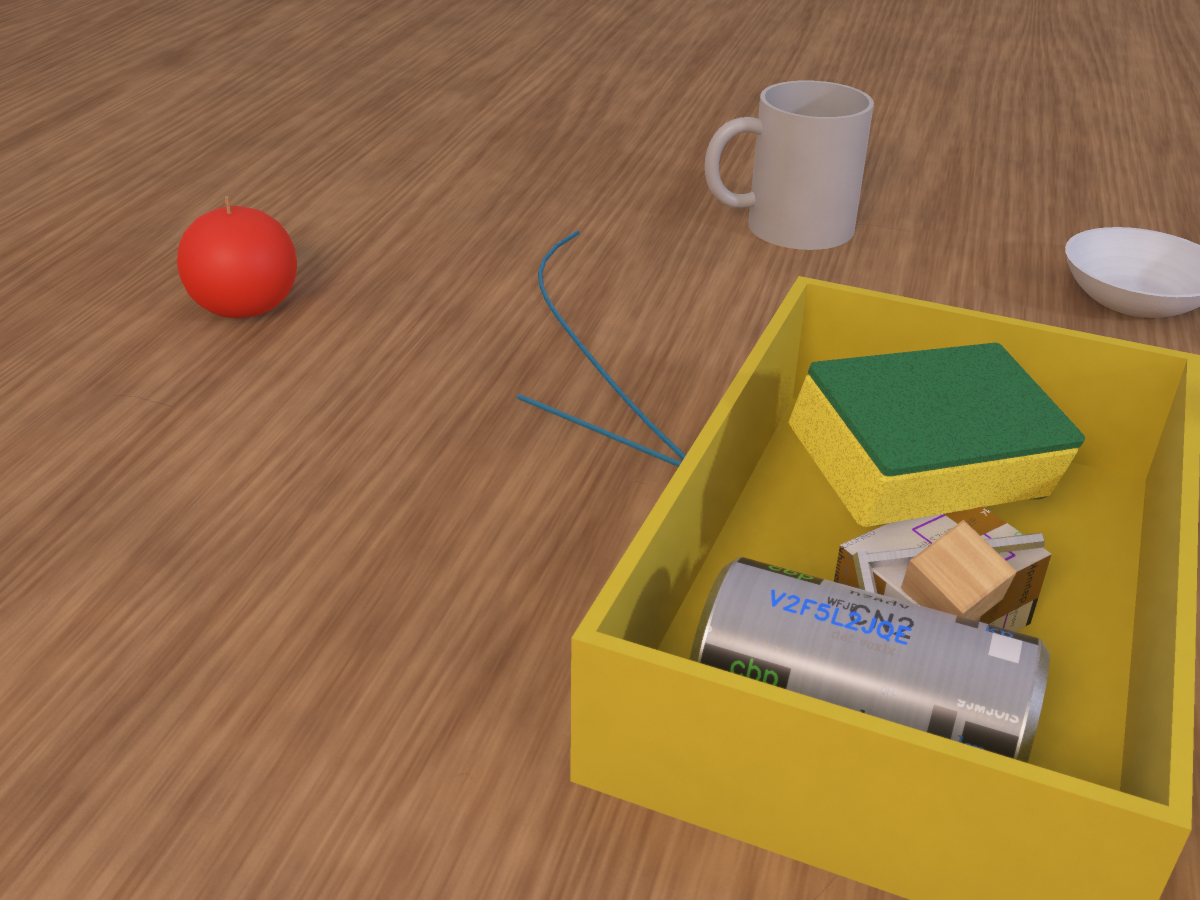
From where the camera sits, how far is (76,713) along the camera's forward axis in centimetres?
48.6

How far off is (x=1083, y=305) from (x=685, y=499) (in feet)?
1.356

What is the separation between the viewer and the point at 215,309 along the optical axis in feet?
2.389

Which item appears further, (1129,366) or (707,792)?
(1129,366)

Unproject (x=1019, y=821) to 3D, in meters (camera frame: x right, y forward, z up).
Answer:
(0.132, 0.383, -0.117)

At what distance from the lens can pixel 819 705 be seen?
0.396 metres

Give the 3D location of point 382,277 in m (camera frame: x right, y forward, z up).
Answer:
(-0.143, 0.799, 0.114)

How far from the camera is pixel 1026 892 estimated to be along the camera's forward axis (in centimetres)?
39.9

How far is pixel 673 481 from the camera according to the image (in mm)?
495

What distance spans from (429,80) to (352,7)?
0.260 meters

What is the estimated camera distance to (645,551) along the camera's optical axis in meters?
0.460

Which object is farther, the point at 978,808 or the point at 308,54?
the point at 308,54

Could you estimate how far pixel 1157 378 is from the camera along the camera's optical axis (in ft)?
1.948

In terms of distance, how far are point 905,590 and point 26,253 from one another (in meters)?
0.636

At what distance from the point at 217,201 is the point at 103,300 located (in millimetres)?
158

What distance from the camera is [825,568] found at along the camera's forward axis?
56.3cm

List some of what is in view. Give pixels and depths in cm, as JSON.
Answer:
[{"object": "can", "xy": [876, 655], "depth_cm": 42.9}]

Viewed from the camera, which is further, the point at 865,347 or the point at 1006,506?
the point at 865,347
